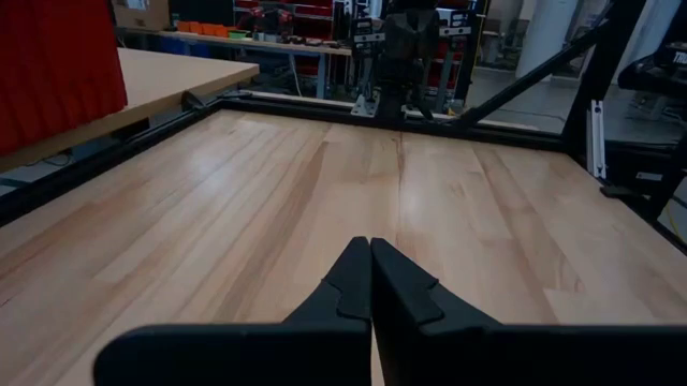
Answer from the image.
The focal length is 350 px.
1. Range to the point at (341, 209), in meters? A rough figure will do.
~0.43 meters
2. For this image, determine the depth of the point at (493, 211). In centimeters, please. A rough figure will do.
~46 centimeters
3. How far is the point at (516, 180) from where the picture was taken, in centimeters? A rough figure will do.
~56 centimeters
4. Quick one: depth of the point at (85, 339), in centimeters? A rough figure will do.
~24 centimeters
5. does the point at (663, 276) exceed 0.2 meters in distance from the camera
yes
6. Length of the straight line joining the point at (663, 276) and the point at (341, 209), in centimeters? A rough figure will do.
~36 centimeters
